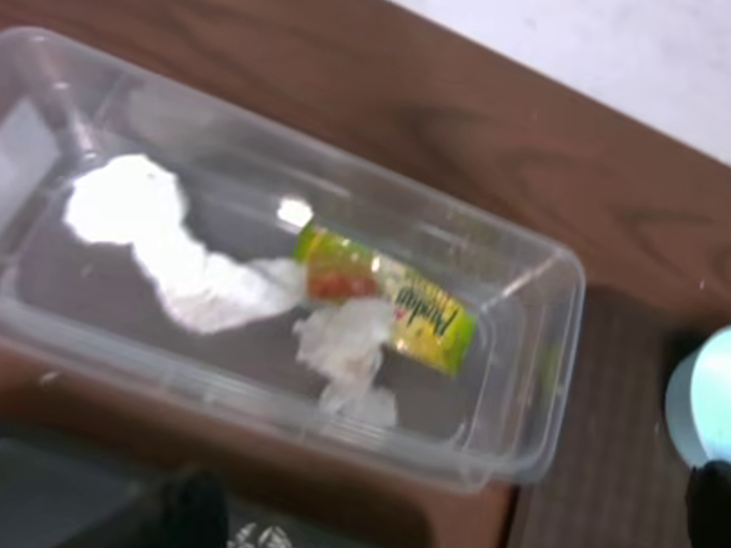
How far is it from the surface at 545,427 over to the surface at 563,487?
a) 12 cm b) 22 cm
a
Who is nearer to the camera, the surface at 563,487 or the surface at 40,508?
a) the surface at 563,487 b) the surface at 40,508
b
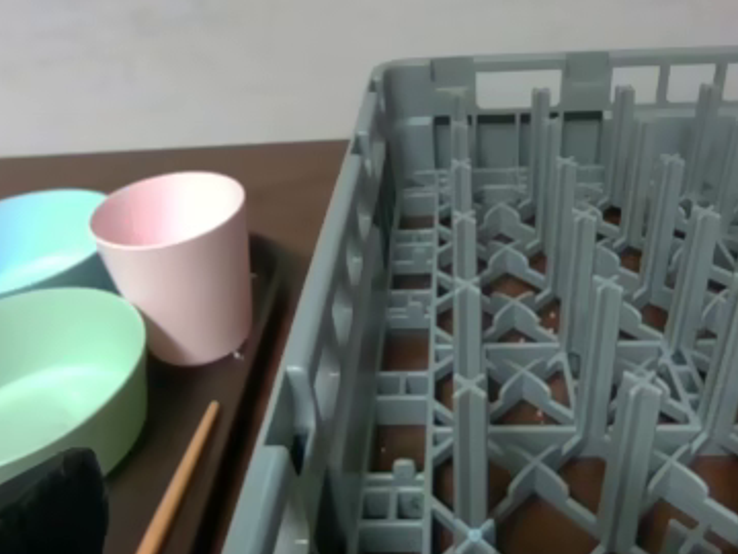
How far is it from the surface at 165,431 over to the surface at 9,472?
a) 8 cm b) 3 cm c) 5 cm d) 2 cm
a
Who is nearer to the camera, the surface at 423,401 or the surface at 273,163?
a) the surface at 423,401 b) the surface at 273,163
a
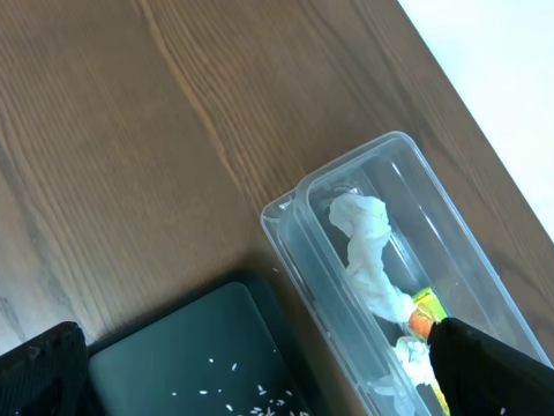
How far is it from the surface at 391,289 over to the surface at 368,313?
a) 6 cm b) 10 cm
b
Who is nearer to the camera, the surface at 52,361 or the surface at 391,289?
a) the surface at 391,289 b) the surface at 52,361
b
